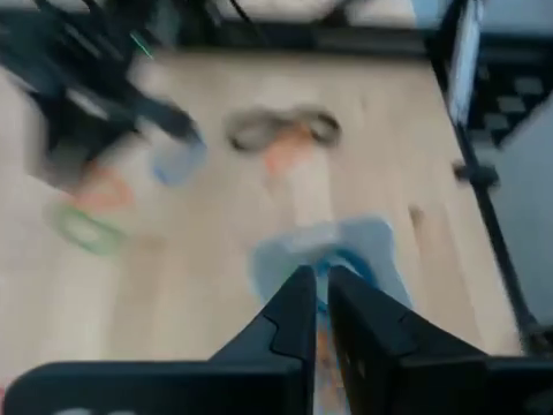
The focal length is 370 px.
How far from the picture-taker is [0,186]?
16.16 inches

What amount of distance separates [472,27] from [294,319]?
54.5cm

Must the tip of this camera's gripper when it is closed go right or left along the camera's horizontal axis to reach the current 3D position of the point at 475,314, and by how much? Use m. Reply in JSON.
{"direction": "right", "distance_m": 0.195}

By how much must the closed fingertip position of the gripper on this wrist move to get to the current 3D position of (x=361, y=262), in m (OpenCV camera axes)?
(0.075, 0.036, 0.274)

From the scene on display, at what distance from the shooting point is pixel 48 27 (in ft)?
0.811

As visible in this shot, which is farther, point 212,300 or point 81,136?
point 212,300

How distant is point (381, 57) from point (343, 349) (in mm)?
555

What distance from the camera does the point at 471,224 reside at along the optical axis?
1.425 ft

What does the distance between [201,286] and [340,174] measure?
8.24 inches

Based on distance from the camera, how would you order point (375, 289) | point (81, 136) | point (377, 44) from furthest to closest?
point (377, 44)
point (81, 136)
point (375, 289)

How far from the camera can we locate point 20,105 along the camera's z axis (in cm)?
46.4

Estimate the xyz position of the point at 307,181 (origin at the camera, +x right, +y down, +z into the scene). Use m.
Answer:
(0.037, -0.031, 0.445)

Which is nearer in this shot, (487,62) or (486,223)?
(486,223)

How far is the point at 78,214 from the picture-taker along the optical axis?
0.402m

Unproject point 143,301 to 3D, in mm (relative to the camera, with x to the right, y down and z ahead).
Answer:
(-129, 92, 364)

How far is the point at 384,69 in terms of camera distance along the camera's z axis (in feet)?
1.803

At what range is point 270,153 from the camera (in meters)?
0.459

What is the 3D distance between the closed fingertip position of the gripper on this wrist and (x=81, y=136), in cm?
27.0

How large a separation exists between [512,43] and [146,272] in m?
0.628

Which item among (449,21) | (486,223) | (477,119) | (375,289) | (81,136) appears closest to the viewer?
(375,289)

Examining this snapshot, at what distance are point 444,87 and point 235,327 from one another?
448 millimetres

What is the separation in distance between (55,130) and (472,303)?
1.399ft

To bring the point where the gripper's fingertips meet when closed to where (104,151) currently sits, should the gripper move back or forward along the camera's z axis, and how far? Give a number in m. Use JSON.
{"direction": "forward", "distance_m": 0.210}

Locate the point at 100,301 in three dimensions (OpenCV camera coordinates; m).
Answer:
(-0.170, 0.091, 0.361)

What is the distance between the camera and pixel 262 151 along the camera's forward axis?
0.460 m

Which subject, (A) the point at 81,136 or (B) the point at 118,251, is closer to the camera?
(A) the point at 81,136

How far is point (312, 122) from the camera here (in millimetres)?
485
